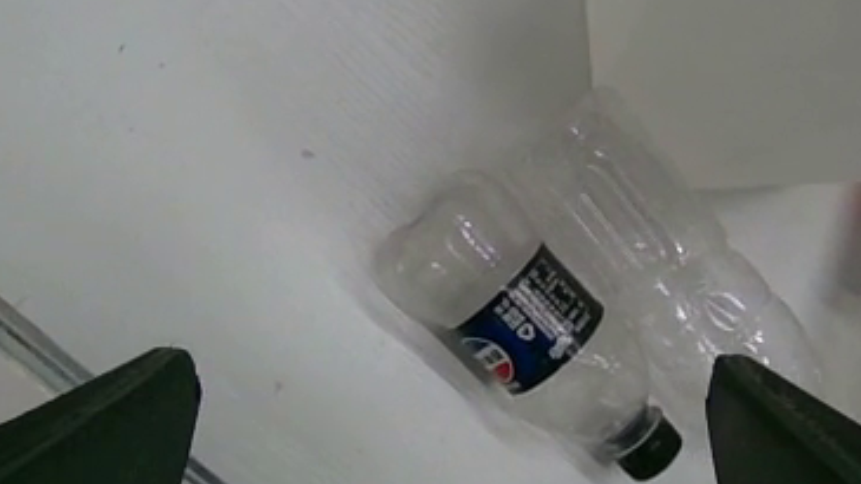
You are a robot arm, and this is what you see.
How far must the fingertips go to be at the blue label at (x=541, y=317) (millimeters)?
230 mm, roughly.
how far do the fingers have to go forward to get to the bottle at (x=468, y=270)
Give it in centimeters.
Around 15.5 cm to go.
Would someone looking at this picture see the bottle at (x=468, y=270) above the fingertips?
Yes.
